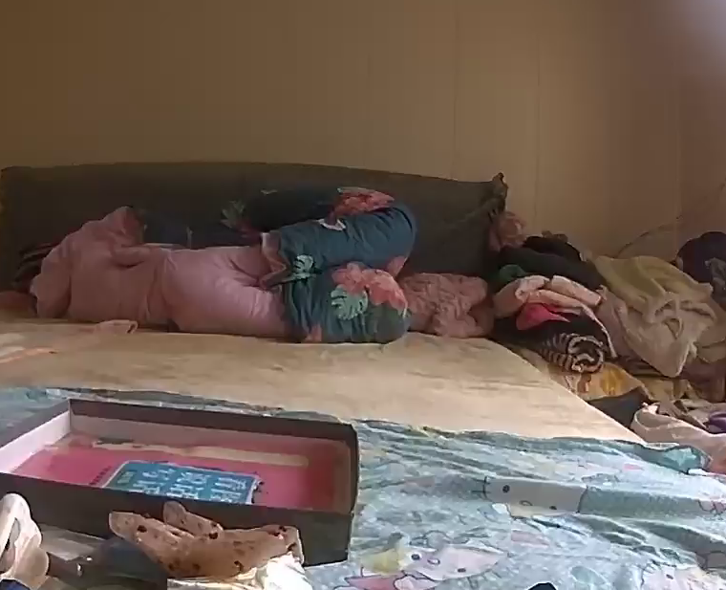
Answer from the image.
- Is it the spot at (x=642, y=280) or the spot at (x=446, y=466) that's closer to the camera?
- The spot at (x=446, y=466)
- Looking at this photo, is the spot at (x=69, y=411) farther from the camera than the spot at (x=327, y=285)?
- No
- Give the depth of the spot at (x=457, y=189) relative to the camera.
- About 2.44m
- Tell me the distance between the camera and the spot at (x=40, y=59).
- About 2.47m
